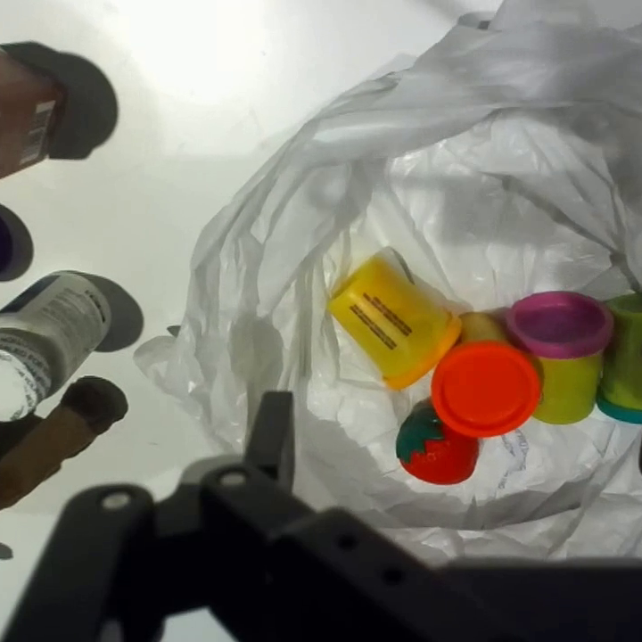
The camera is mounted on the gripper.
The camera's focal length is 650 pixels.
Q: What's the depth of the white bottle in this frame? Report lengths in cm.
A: 29.3 cm
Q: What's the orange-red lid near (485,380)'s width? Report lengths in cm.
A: 5.1 cm
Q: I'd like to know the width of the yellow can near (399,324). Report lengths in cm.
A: 4.1 cm
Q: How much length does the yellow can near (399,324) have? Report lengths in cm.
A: 5.9 cm
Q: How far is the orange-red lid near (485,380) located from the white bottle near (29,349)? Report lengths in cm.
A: 21.0 cm
